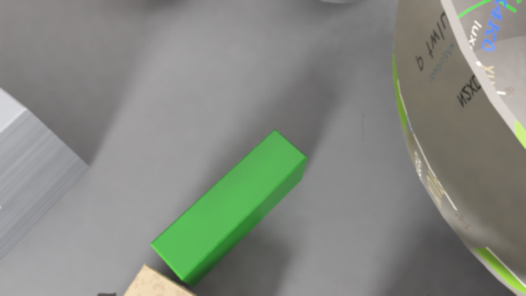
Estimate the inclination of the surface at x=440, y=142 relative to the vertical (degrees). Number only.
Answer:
4
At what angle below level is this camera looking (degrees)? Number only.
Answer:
67
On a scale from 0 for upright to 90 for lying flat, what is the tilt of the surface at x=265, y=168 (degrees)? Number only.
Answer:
90
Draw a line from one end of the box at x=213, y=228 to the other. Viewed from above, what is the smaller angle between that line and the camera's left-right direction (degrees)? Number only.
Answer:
45
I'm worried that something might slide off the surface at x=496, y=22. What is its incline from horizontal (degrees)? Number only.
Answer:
48
